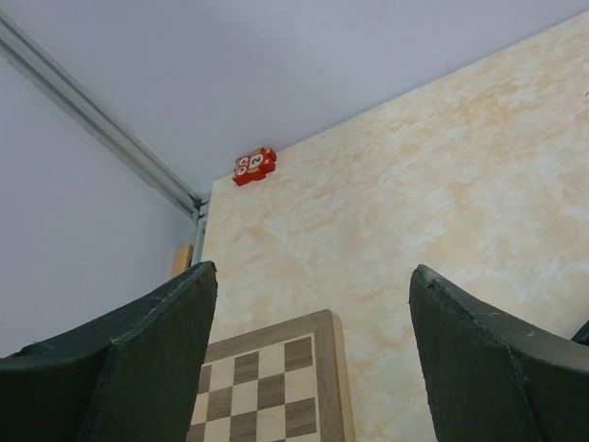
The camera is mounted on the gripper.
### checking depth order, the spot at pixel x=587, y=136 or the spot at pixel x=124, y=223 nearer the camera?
Of the spot at pixel x=587, y=136 and the spot at pixel x=124, y=223, the lower depth value goes to the spot at pixel x=587, y=136.

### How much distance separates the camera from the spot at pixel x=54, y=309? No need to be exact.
The camera sees the spot at pixel x=54, y=309 at a depth of 19 inches.

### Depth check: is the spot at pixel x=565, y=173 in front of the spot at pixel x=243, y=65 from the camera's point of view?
yes

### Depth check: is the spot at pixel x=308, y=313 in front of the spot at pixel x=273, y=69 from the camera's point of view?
yes

